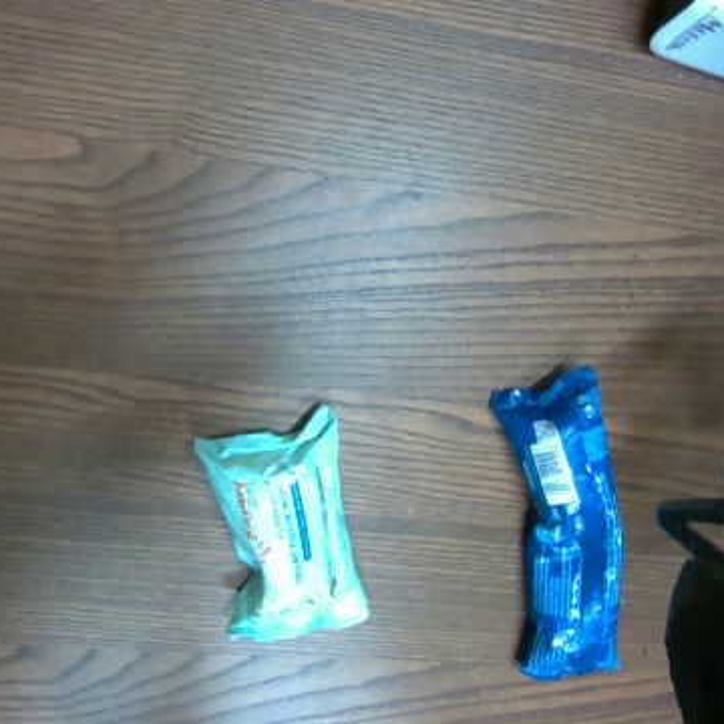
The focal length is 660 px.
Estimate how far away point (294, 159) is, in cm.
35.8
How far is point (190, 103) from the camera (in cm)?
34.7
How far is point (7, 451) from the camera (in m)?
0.357
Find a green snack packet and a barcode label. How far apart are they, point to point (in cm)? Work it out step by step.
Green snack packet: pixel (274, 471), depth ~ 34.9 cm
Barcode label: pixel (546, 451), depth ~ 37.6 cm
Difference across the image ~ 15.5 cm
Depth difference = 37.6 - 34.9 = 2.7 cm
Distance = sqrt(difference across the image**2 + depth difference**2) = sqrt(15.5**2 + 2.7**2) = 15.7 cm
